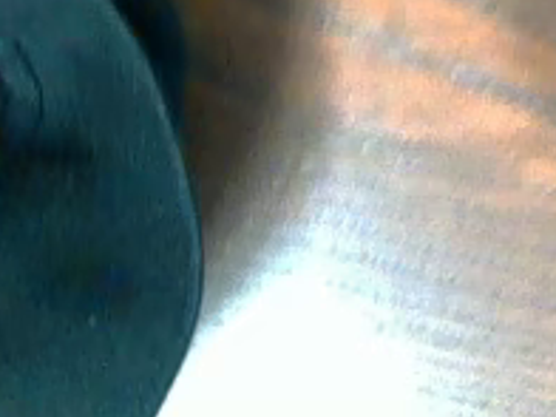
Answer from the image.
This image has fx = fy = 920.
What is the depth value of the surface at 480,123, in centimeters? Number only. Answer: 19.0
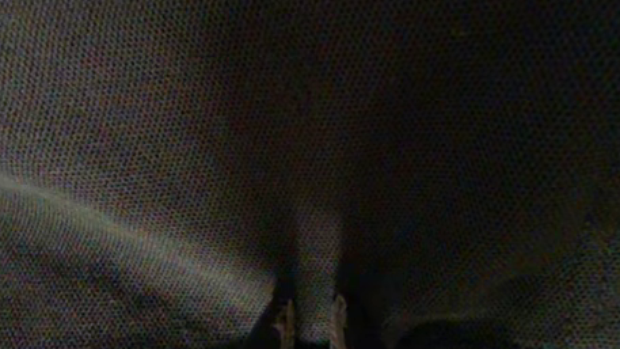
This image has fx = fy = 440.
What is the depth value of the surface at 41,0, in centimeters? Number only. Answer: 7.7
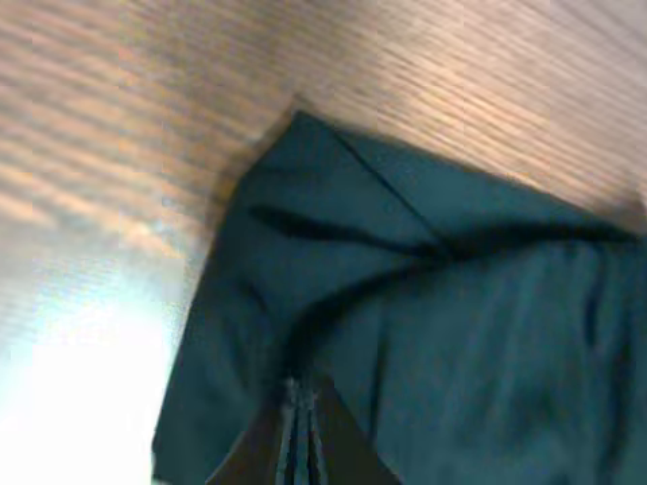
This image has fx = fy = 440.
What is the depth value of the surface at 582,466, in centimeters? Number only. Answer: 27.6
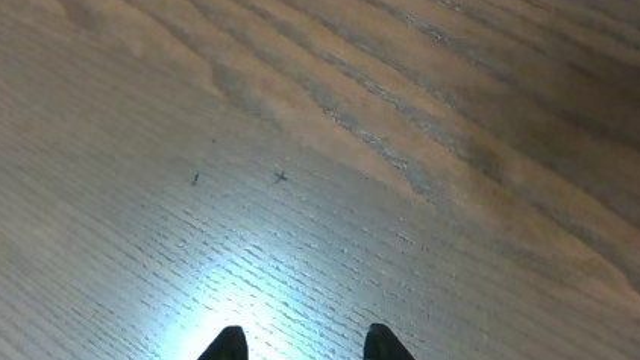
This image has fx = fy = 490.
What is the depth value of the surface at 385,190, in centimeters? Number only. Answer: 19.4
